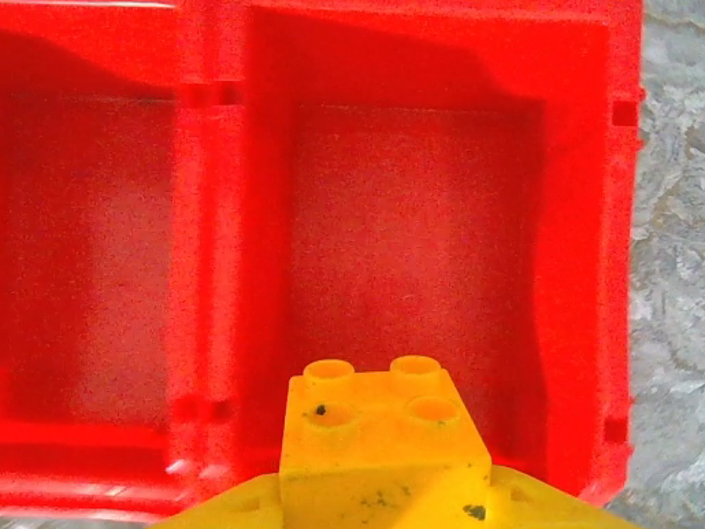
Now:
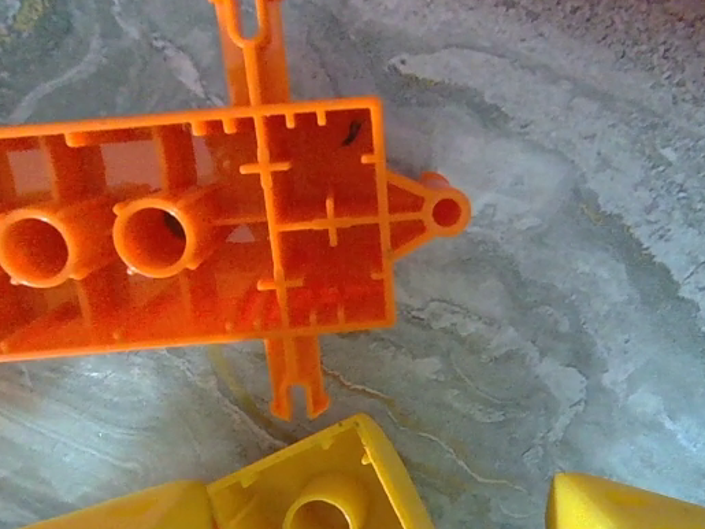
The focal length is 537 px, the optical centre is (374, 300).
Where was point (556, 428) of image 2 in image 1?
out of view
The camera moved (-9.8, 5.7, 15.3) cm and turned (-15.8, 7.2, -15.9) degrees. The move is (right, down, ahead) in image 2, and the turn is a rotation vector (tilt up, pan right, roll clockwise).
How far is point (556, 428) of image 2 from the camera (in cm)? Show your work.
Match in image 1: out of view, so can't triangulate
Estimated depth ≈ 11.1 cm
